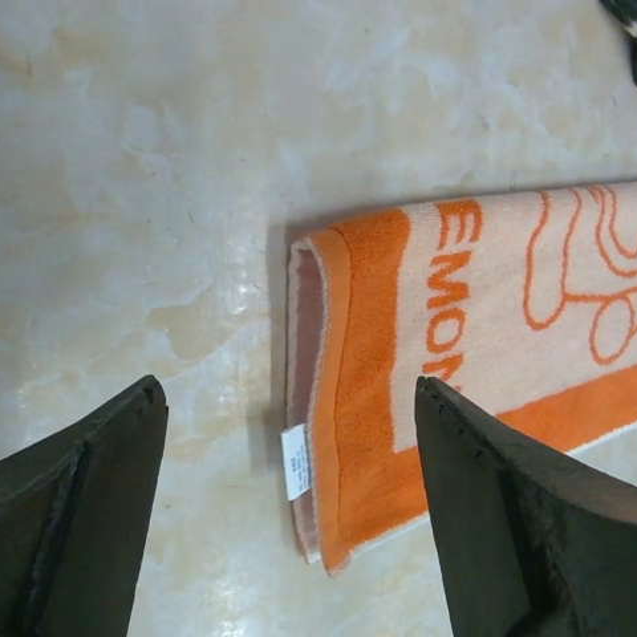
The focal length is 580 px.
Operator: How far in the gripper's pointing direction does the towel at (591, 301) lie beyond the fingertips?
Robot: 15.1 centimeters.
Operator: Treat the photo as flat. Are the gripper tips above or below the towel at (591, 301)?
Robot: Below.
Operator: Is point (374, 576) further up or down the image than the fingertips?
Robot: Down.
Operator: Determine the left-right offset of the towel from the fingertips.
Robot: 18.4 centimeters right.
